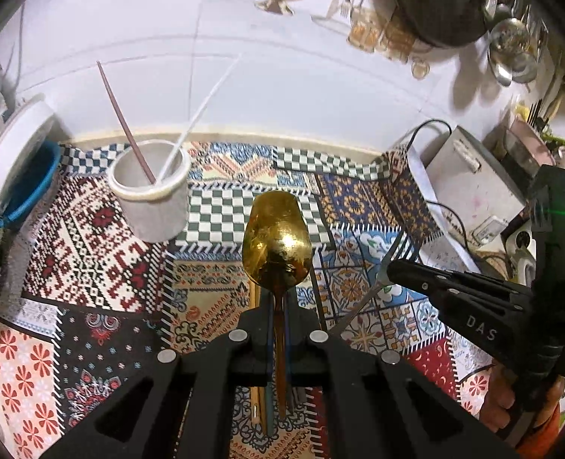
* **the spot at (303, 175)–the gold spoon at (277, 239) distance:** 315 mm
* **sensor-to-pink chopstick at (124, 124) distance:** 190 mm
* **further back: the gold spoon at (277, 239) or the white cup at (152, 194):** the white cup
* **the spot at (114, 283) depth value:** 205 mm
* **the spot at (451, 107) camera distance:** 368 mm
* **nearer item, the spot at (291, 242) vs the spot at (303, 175):** the spot at (291, 242)
* **the spot at (261, 402) depth estimate:** 176 mm
